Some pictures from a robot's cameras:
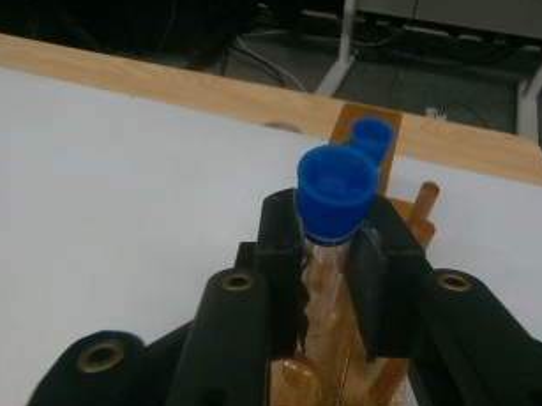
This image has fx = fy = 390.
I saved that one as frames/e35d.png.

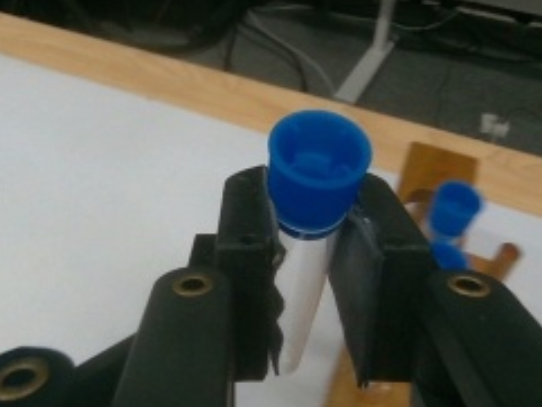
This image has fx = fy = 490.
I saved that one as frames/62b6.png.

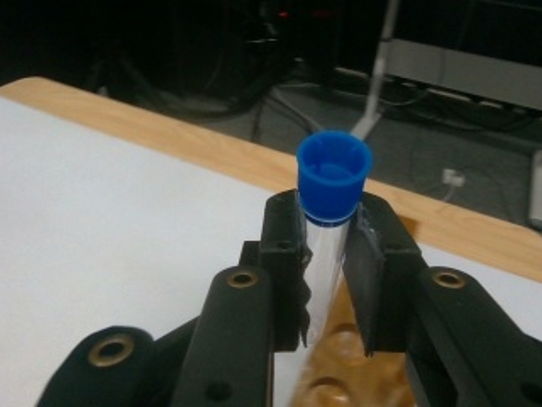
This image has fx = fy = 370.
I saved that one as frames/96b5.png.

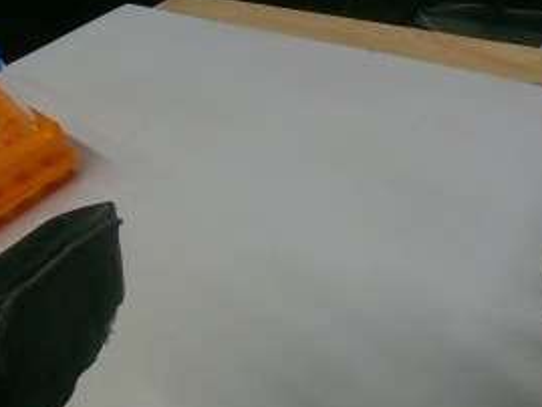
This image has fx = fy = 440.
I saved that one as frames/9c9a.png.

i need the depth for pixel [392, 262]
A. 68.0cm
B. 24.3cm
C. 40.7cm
B

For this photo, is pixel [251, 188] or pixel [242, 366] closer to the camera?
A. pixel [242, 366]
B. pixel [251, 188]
A

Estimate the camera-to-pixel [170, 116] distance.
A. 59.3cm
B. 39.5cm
B

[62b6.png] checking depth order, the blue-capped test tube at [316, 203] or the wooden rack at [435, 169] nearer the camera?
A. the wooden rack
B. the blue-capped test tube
B

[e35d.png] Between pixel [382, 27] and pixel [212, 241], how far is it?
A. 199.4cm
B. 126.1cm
A

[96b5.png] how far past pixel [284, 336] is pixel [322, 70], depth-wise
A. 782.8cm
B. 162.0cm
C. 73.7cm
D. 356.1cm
B

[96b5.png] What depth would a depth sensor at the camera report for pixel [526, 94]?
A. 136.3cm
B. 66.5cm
A

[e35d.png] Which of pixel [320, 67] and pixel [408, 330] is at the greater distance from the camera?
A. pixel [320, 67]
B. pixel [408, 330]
A

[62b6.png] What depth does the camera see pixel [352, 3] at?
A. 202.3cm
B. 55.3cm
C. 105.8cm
A

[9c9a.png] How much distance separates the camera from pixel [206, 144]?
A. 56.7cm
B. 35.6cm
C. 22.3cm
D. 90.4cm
B

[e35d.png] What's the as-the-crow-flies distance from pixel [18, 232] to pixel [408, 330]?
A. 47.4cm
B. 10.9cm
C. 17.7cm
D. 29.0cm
D

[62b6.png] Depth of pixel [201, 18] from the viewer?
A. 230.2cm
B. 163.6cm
B

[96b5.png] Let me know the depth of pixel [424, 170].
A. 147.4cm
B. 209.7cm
A

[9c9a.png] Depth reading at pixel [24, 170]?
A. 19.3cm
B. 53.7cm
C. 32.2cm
C

